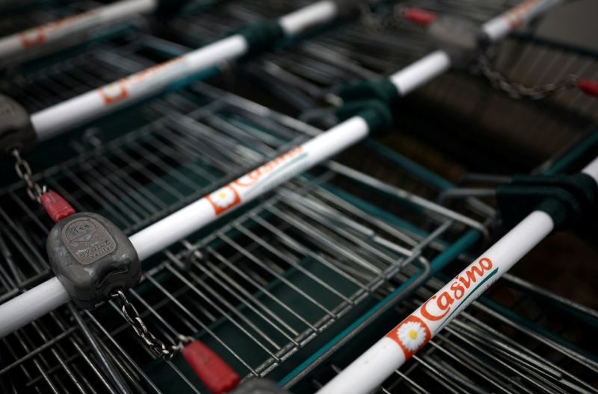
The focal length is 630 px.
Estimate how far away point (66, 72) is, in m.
0.958
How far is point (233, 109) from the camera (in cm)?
84.9
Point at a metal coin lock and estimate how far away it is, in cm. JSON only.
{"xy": [92, 258], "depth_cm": 48.4}
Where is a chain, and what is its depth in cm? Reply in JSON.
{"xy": [520, 87], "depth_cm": 77.5}
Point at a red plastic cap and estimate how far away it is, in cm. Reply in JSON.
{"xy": [419, 16], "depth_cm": 84.2}
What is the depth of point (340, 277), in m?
0.659
